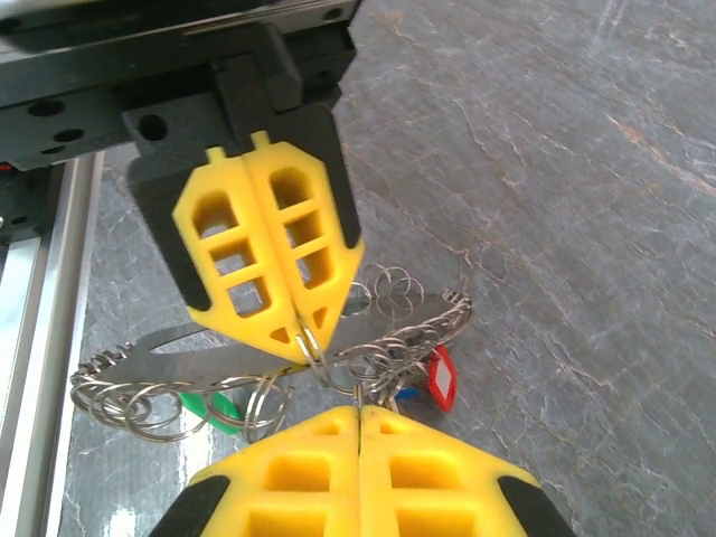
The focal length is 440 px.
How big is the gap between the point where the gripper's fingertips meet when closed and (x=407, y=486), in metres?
0.022

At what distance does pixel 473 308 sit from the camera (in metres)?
0.255

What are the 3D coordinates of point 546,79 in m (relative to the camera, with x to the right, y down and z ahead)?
(0.150, -0.151, 0.354)

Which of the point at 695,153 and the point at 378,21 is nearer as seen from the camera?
the point at 695,153

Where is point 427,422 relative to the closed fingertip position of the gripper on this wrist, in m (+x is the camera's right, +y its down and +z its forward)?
(0.033, 0.046, 0.131)

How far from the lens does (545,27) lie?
1.284 ft

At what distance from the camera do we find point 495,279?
26.4 cm

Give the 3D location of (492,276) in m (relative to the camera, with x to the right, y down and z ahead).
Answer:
(0.079, 0.007, 0.265)

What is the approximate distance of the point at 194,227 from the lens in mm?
103

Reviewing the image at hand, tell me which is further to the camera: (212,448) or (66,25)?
(212,448)

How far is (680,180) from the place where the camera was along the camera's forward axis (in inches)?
11.46

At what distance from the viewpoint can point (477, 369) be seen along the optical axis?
0.775 feet

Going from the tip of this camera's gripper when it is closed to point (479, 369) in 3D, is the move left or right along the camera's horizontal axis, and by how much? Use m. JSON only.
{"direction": "right", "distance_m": 0.063}

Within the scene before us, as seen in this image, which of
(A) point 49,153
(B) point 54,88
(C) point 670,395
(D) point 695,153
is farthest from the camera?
(D) point 695,153

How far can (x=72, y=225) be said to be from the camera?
1.029ft

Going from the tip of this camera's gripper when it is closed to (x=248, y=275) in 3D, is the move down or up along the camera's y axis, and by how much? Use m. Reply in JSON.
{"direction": "up", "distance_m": 0.032}

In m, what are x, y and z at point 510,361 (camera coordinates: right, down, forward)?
(0.081, 0.053, 0.237)

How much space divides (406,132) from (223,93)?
252 mm

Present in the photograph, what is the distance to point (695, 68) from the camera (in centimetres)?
34.7

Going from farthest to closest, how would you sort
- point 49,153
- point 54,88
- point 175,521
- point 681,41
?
point 681,41
point 49,153
point 54,88
point 175,521

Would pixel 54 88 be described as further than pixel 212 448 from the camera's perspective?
No

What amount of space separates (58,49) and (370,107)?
0.941 ft

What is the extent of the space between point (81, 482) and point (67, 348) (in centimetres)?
8.2

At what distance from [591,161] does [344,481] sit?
1.018 feet

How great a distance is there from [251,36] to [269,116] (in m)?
0.018

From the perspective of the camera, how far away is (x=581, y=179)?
0.977 feet

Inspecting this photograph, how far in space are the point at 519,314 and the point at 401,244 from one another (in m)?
0.084
